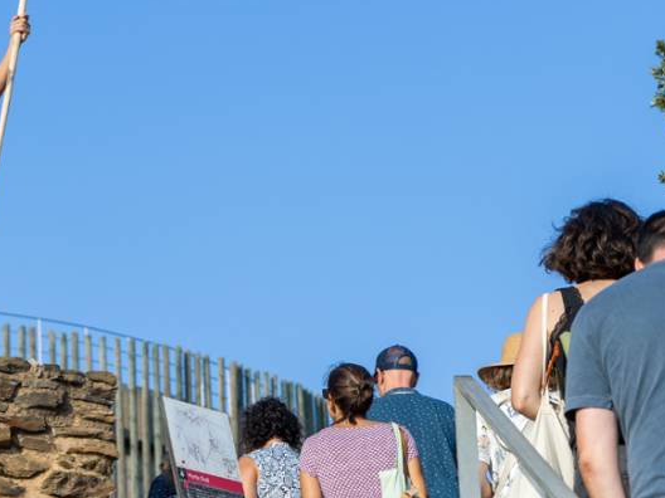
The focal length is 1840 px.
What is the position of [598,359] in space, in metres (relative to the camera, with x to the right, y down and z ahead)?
(0.62, 0.25, 4.25)

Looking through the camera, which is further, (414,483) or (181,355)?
(181,355)

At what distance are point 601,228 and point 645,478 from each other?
51.6 inches

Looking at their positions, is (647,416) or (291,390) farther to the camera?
(291,390)

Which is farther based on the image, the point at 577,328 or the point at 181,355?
the point at 181,355

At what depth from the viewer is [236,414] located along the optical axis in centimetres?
1994

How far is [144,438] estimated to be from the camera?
58.4 ft

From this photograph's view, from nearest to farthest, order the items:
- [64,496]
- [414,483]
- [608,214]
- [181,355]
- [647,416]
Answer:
[647,416] → [608,214] → [414,483] → [64,496] → [181,355]

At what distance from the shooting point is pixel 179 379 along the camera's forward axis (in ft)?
63.9

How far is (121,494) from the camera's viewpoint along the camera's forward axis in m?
16.9

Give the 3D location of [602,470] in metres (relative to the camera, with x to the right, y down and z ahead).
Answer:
(0.62, 0.51, 4.19)

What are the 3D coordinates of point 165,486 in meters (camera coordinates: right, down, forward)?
(-0.78, 1.10, 8.56)

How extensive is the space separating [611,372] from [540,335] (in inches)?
31.2

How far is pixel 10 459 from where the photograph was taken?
896cm

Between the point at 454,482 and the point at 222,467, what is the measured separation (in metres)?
1.12

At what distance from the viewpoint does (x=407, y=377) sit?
756 cm

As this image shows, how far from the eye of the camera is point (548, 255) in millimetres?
5253

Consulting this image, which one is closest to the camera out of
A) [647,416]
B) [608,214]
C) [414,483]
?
[647,416]

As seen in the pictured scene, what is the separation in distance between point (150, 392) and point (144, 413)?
61 centimetres

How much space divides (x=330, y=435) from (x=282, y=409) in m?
1.14

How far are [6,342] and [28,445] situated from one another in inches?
377

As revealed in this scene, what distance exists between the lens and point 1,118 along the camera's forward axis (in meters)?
9.26

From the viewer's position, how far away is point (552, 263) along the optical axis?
5230 mm
